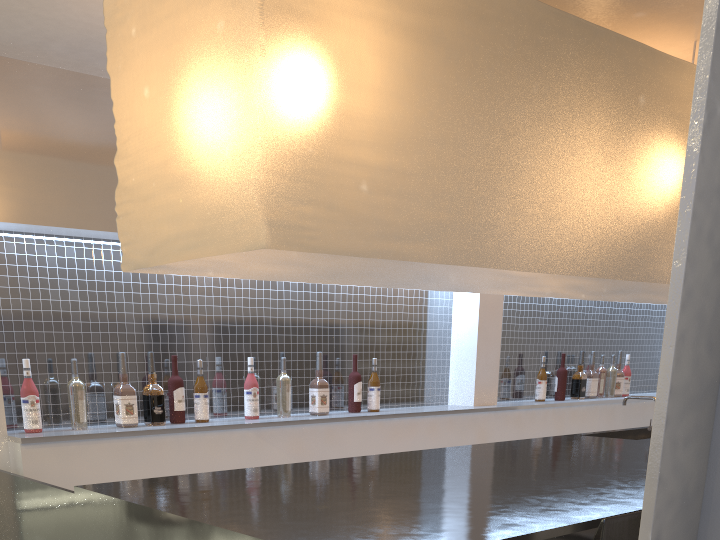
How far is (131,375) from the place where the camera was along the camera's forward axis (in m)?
2.34

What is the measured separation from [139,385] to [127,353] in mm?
91

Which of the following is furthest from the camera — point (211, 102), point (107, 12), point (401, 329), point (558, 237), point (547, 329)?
point (547, 329)

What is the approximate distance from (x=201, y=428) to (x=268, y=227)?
3.61 ft

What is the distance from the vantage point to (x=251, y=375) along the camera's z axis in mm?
2499

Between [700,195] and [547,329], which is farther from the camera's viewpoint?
[547,329]

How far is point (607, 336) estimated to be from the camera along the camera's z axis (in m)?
3.90

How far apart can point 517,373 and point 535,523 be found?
234cm

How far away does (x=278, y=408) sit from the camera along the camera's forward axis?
2.58 m

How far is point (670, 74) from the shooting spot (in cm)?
197

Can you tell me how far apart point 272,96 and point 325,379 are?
1614mm

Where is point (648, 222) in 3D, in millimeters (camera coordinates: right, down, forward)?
(597, -81, 1933)

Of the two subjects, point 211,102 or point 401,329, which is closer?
point 211,102

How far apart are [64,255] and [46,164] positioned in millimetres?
234

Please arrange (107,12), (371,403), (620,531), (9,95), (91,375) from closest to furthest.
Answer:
(620,531)
(107,12)
(9,95)
(91,375)
(371,403)

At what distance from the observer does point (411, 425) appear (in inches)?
109

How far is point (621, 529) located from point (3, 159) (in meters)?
1.63

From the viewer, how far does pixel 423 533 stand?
1.10 m

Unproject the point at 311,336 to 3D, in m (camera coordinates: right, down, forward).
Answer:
(-0.15, 0.20, 2.78)

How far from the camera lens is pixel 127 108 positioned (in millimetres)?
1568

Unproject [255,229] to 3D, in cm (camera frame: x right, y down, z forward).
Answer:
(-15, -5, 129)

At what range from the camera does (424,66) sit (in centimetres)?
150

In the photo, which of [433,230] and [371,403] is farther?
[371,403]
